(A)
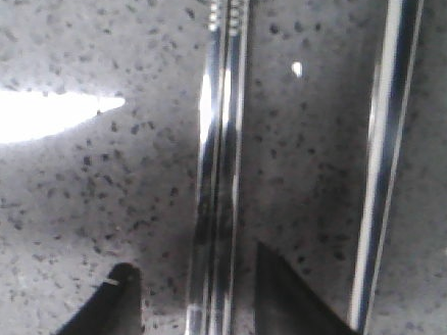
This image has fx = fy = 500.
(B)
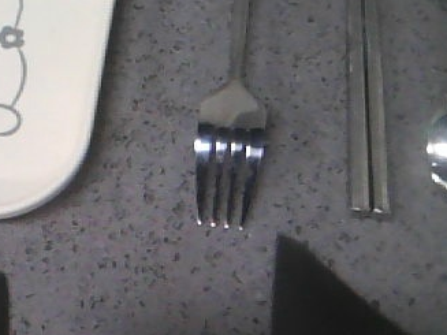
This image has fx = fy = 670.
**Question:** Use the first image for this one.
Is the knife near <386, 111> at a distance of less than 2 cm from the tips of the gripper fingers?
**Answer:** No.

